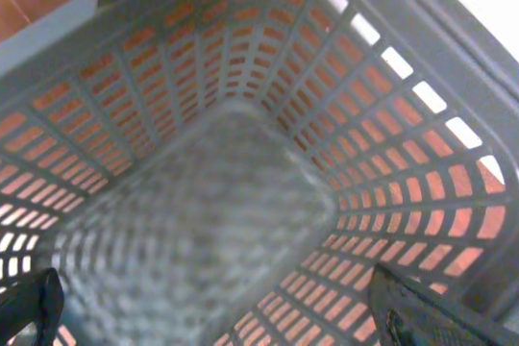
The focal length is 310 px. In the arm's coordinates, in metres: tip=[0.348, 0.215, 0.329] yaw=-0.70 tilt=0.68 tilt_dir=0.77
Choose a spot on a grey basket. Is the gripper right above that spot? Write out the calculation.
Grey basket: pixel (197, 192)
Spot straight below the gripper: (196, 253)
Gap right in the picture ≈ -0.002 m
Gap up in the picture ≈ 0.078 m
Picture right, in the arm's axes = (cos(yaw), sin(yaw)) = (cos(-0.70), sin(-0.70)) = (0.765, -0.644)
Picture up, in the arm's axes = (-sin(yaw), cos(yaw)) = (0.644, 0.765)
Move = gap right × picture right + gap up × picture up = -0.002 × (0.765, -0.644) + 0.078 × (0.644, 0.765) = (0.049, 0.061) m
Target = tip + move = (0.348, 0.215) + (0.049, 0.061) = (0.397, 0.276) m
Distance to move = √(0.049² + 0.061²) = 0.078 m
Lined up (within 0.02 m)? 0.078 ≥ 0.02, so no
